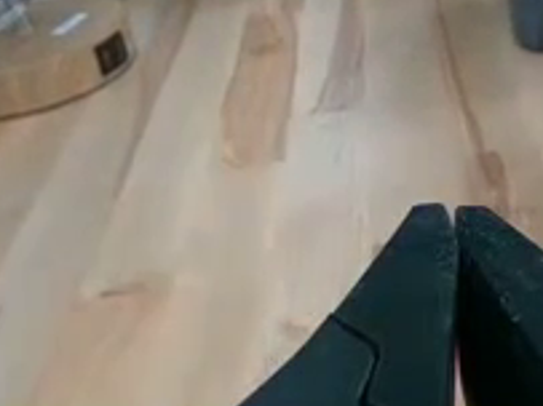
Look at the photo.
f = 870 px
point <319, 308> camera depth (metres) = 0.36
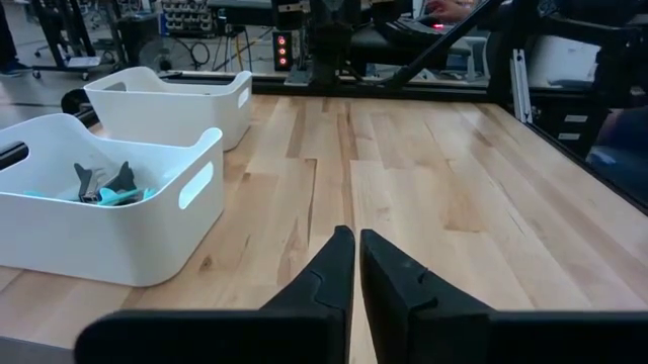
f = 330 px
point <57, 279> camera depth (metres) = 0.26
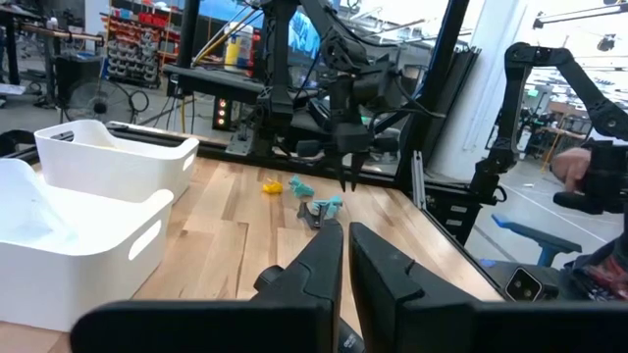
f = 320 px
point <356, 75> camera depth (metres) = 0.50
